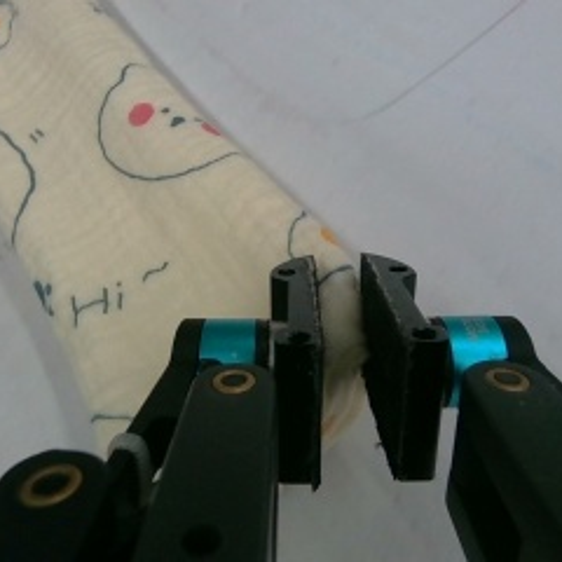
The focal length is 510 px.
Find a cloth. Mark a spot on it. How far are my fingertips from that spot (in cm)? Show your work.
Where the fingertips would meet: at (325, 310), depth ≈ 11.2 cm
Cloth: at (153, 228), depth ≈ 13.5 cm
Forward = object depth - fingertip depth = 13.5 - 11.2 = 2.3 cm
Right of the fingertips ≈ -4.4 cm
Down from the fingertips ≈ -2.0 cm
Straight-line distance = √(forward² + right² + down²) = √(2.3² + (-4.4)² + (-2.0)²) = 5.4 cm
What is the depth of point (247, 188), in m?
0.13
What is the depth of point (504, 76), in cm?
15.8
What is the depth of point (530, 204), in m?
0.14
